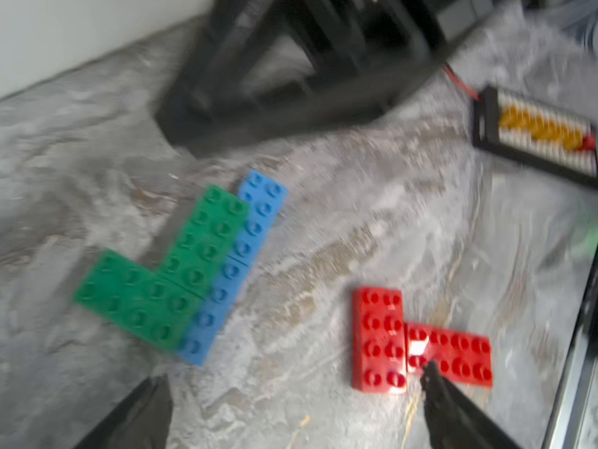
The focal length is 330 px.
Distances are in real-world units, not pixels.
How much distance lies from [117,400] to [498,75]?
18.31 inches

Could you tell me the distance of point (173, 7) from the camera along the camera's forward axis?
270mm

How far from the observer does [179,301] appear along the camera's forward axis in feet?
0.63

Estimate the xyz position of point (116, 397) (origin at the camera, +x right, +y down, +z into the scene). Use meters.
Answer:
(-0.112, 0.099, 0.204)

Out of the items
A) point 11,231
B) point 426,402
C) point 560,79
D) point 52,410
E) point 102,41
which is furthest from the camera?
point 560,79

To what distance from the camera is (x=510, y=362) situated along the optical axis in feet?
0.87

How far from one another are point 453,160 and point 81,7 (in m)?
0.33

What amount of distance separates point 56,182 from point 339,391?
0.806 ft

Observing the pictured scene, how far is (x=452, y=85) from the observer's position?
1.158 feet

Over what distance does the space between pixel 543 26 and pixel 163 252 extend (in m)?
0.54

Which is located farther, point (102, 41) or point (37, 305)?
point (102, 41)

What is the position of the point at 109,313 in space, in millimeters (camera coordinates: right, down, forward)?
(-107, 47, 185)

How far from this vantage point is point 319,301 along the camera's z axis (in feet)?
0.82

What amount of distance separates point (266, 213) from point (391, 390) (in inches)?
5.60

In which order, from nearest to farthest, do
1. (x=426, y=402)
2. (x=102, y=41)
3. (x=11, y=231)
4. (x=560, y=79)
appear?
(x=426, y=402), (x=11, y=231), (x=102, y=41), (x=560, y=79)

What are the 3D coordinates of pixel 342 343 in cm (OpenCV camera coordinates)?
(3.2, 8.1, 24.2)

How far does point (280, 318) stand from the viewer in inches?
9.39

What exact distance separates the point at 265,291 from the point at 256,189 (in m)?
0.07

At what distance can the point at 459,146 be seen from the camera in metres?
0.33

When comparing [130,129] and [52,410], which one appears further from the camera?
[130,129]

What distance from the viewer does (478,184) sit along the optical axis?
0.32 metres

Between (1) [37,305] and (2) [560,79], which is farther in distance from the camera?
(2) [560,79]

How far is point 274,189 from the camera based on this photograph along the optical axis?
0.25m
